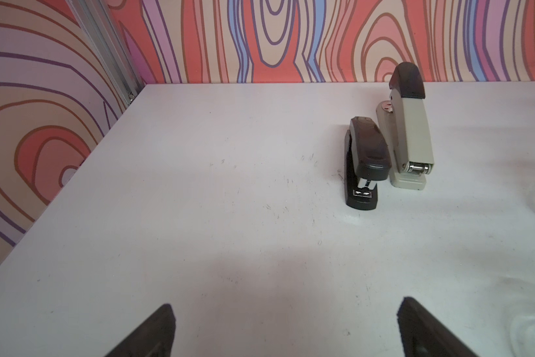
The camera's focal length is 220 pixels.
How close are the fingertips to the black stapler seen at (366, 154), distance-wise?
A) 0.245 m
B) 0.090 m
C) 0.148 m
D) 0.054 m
C) 0.148 m
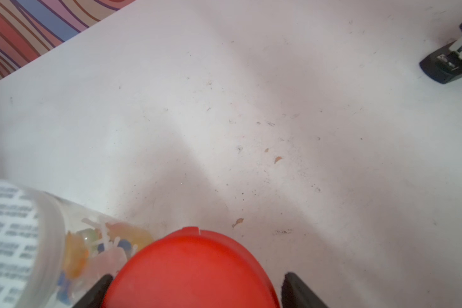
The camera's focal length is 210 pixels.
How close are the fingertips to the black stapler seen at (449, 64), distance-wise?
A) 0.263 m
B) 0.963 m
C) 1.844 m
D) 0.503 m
A) 0.263 m
